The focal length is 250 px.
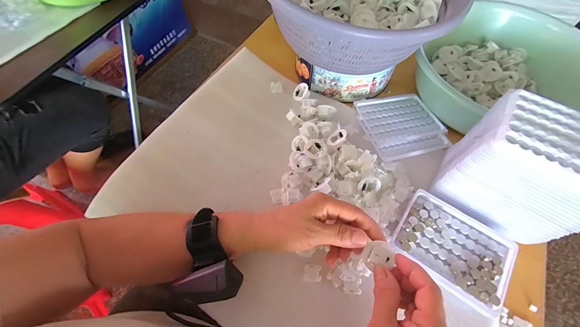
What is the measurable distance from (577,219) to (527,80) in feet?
1.061

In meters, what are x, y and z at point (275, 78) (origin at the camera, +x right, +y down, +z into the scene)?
(-0.027, -0.155, 0.461)

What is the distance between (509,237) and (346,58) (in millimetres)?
314

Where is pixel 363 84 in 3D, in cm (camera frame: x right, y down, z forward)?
(12.5, -13.4, 43.2)

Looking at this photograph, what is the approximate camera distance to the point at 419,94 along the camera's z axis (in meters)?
0.455

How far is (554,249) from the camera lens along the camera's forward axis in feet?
3.353

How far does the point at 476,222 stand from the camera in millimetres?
333

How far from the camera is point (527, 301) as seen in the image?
0.311m

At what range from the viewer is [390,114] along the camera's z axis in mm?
430

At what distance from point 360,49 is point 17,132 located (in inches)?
32.96

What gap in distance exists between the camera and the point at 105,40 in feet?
3.803

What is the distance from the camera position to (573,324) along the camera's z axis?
3.004ft

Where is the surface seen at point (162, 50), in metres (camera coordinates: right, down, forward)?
(-0.734, -0.649, 1.456)

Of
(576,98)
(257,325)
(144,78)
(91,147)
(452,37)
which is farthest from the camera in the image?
(144,78)

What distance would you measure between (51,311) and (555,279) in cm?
148.5

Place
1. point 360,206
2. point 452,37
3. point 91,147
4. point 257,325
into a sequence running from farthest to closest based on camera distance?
1. point 91,147
2. point 452,37
3. point 360,206
4. point 257,325

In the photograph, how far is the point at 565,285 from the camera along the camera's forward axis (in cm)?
97.1

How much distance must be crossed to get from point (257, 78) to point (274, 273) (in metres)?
0.322

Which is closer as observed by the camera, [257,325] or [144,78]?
[257,325]

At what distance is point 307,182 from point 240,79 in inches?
8.63

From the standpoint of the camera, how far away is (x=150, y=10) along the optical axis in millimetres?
1277

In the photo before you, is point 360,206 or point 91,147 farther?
point 91,147

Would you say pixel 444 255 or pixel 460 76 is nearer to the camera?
pixel 444 255
